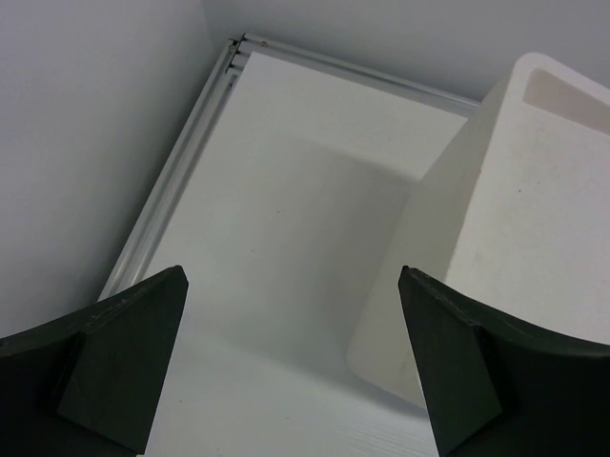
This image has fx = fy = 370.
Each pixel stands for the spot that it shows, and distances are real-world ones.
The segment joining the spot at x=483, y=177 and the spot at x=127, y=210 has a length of 51.1 cm.
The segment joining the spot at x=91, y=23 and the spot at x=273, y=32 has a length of 30.7 cm.
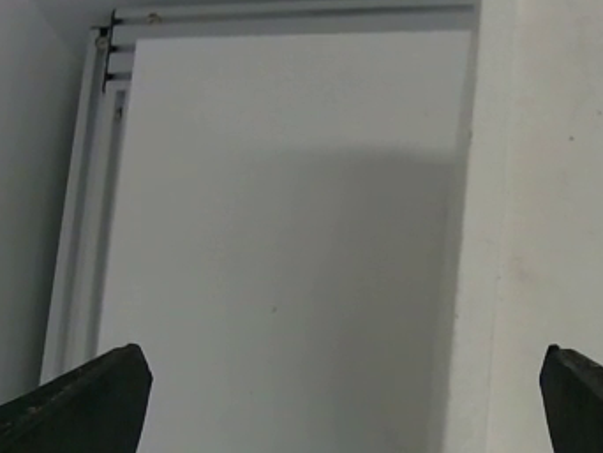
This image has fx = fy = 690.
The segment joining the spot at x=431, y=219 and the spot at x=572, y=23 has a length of 24.8 cm.
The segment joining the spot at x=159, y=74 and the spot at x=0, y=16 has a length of 13.6 cm.
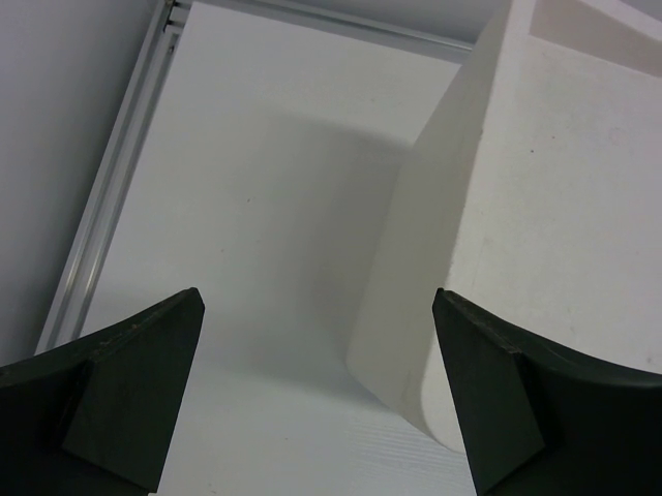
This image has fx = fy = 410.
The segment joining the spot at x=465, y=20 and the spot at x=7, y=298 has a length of 65.5 cm.
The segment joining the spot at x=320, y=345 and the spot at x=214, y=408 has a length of 12.8 cm.
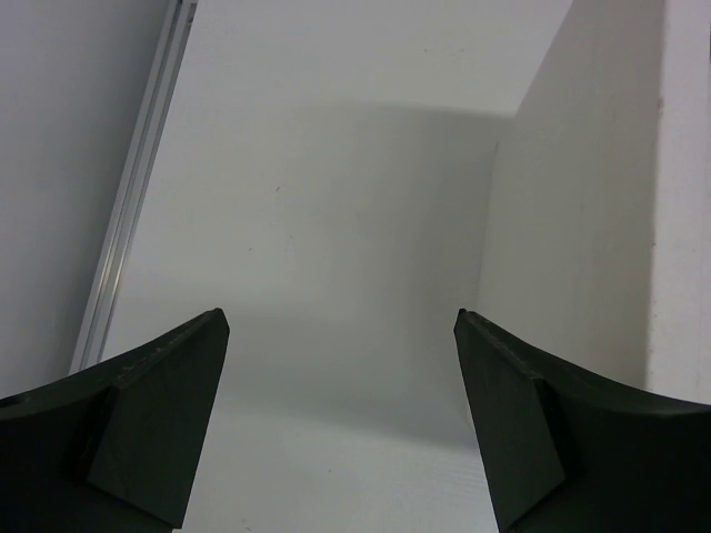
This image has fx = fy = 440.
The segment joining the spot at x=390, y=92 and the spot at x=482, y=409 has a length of 37.5 cm.
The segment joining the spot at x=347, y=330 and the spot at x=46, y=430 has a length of 33.6 cm.
